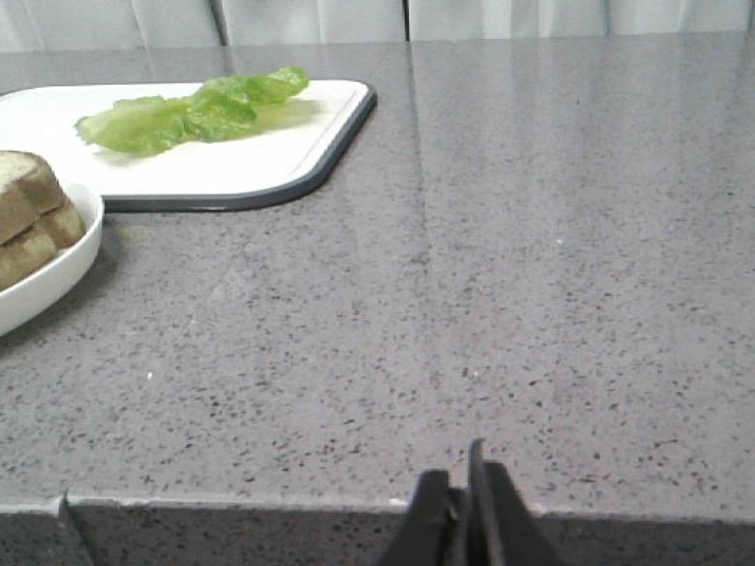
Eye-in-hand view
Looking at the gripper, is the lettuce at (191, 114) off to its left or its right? The lettuce at (191, 114) is positioned to the gripper's left.
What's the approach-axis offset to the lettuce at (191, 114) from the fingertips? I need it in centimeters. Only counting the approach direction, the lettuce at (191, 114) is forward of the fingertip plane by 38 centimeters.
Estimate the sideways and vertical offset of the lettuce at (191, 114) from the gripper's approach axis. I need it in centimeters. The in-plane displacement from the gripper axis to the lettuce at (191, 114) amounts to 17 centimeters to the left and 4 centimeters up.
